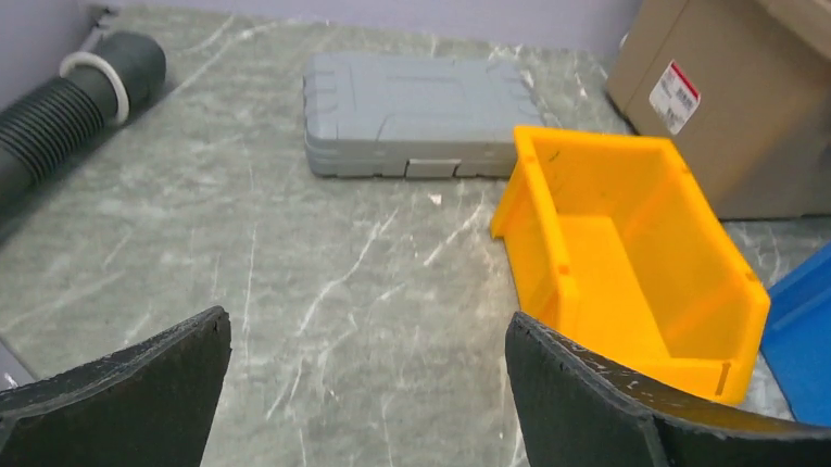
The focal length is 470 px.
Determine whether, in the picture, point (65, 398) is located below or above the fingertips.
In the picture, point (65, 398) is below the fingertips.

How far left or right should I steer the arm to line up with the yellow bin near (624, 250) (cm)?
Estimate: 19.3cm to the right.

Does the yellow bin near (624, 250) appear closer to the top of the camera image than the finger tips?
Yes.

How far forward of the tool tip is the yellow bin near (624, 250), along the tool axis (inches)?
About 6.4in along the axis.

